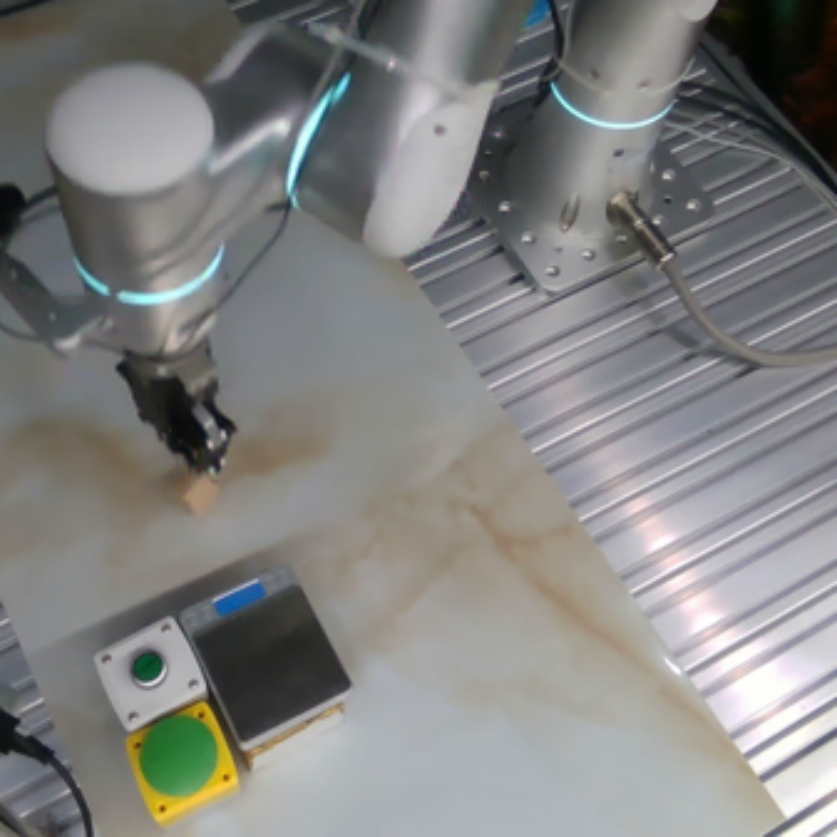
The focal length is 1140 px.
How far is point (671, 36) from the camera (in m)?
0.98
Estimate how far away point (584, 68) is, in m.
1.04
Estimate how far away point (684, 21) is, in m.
0.97
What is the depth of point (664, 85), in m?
1.05
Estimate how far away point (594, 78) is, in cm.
104.1
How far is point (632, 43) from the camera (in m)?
0.99
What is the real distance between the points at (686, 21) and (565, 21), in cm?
11.6
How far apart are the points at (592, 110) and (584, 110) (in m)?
0.008
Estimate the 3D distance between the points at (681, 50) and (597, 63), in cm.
7.3
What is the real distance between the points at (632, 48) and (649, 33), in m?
0.02
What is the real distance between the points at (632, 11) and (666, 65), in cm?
7.6
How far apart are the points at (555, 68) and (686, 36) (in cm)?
13.0
